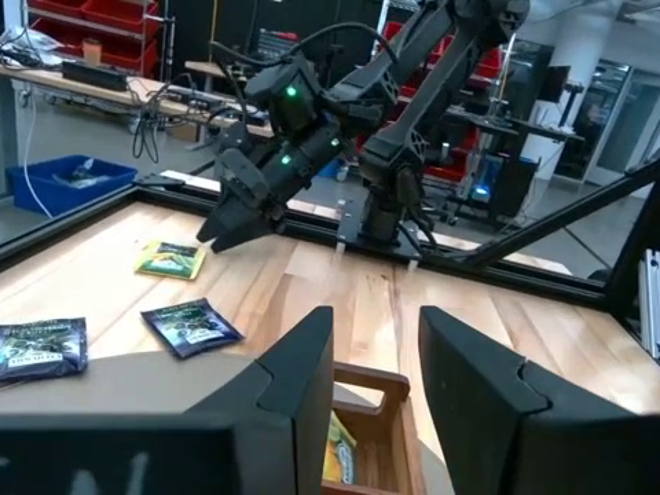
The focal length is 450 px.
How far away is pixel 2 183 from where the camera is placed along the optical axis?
97.25 inches

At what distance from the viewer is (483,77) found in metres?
3.945

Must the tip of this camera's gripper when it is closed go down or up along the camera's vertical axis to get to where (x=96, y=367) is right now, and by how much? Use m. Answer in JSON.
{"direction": "down", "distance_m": 0.071}

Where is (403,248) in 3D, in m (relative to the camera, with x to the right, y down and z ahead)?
(0.108, 0.001, 0.655)

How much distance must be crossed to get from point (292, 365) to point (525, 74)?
4584mm

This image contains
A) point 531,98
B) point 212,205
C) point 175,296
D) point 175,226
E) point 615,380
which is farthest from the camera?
point 531,98

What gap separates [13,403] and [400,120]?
51.1cm

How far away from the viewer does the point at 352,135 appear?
55.6cm

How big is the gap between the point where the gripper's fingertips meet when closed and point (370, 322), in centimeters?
37.9

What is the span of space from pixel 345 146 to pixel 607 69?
15.857 ft

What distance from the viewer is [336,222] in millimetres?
703

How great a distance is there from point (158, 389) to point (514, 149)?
3.657 m

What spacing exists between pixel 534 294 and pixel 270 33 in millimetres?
3795

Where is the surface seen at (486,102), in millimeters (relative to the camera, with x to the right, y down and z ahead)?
(1375, -1278, 3898)

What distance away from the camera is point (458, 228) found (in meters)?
3.472

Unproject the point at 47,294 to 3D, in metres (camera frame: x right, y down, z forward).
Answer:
(-0.257, 0.043, 0.405)

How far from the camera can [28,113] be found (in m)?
3.653

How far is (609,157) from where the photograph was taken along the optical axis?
4.360 metres

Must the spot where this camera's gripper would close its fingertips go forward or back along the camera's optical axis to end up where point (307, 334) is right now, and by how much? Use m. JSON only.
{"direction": "back", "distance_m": 0.022}

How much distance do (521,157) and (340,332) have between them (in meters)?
3.568

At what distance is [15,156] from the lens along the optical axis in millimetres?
2512

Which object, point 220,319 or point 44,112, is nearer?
point 220,319

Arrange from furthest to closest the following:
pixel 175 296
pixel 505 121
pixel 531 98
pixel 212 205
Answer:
pixel 531 98 → pixel 505 121 → pixel 212 205 → pixel 175 296

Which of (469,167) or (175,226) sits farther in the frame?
(469,167)

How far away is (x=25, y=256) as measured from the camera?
17.76 inches

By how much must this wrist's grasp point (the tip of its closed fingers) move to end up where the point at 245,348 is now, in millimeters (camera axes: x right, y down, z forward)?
(-87, 70, 286)

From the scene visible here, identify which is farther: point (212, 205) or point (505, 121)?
point (505, 121)
